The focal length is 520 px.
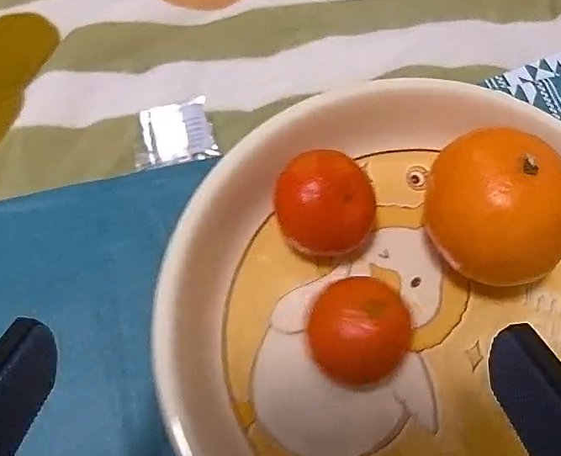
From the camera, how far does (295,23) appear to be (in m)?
0.529

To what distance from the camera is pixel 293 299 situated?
0.192 metres

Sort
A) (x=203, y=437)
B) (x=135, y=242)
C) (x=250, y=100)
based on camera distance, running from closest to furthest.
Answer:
(x=203, y=437) < (x=135, y=242) < (x=250, y=100)

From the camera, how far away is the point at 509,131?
6.81 inches

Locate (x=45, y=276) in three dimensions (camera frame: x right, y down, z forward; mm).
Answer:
(-99, 22, 203)

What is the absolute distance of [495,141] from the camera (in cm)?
16.9

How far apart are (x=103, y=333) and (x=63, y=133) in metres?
0.316

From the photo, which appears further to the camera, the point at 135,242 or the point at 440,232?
the point at 135,242

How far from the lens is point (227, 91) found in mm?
490

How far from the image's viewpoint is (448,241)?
174 millimetres

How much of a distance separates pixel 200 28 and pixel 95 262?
1.297 ft

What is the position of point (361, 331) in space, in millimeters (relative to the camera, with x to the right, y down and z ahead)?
(25, 32, 158)

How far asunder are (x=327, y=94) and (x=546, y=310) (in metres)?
0.125

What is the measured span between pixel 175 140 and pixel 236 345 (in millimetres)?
306

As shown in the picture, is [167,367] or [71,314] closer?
[167,367]

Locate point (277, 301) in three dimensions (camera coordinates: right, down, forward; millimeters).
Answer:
(-1, 27, 192)

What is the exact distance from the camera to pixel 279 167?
0.643 feet

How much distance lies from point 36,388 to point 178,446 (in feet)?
0.188

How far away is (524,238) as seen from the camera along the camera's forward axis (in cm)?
16.0

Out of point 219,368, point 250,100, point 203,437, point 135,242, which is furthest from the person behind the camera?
point 250,100

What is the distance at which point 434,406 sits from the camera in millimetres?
174

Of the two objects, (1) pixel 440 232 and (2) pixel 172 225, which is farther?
(2) pixel 172 225

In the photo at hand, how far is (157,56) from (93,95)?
3.22 inches
